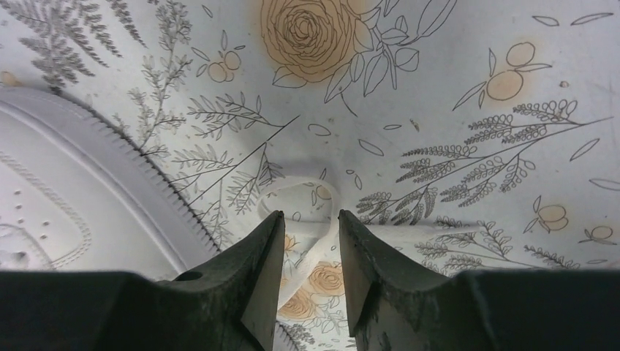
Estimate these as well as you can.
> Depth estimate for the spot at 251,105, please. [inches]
Roughly 5.9 in.
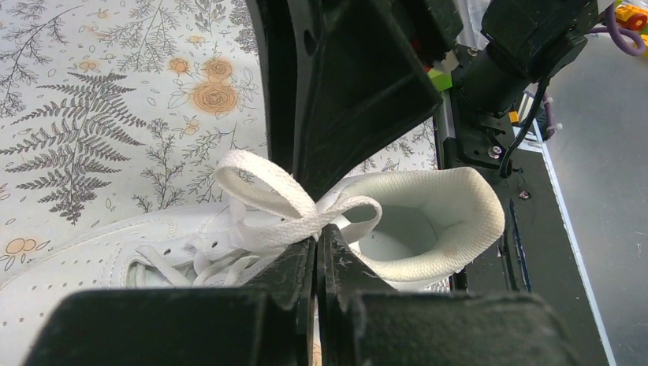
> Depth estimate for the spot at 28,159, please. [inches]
Roughly 10.5 in.
